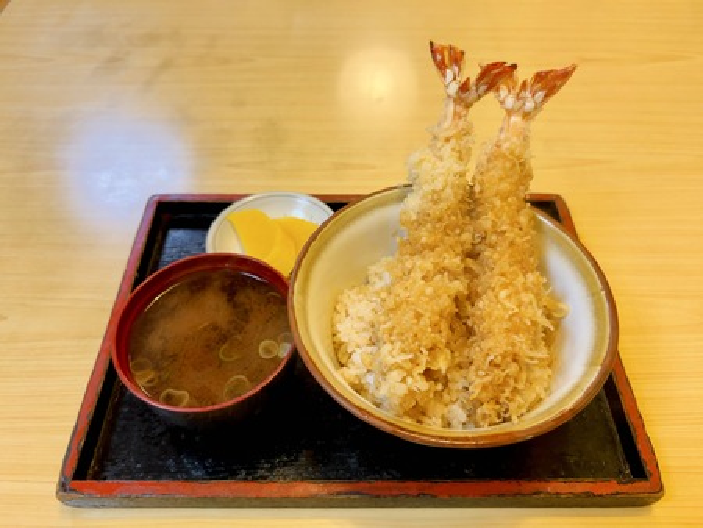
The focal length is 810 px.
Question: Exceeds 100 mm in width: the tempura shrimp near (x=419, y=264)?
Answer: no

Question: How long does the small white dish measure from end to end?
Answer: It measures roughly 86 mm.

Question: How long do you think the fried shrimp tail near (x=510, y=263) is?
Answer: It measures roughly 187 mm.

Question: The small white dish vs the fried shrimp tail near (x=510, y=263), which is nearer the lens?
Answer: The nearer one is the fried shrimp tail.

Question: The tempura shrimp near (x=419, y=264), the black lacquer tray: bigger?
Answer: The black lacquer tray, at its longest.

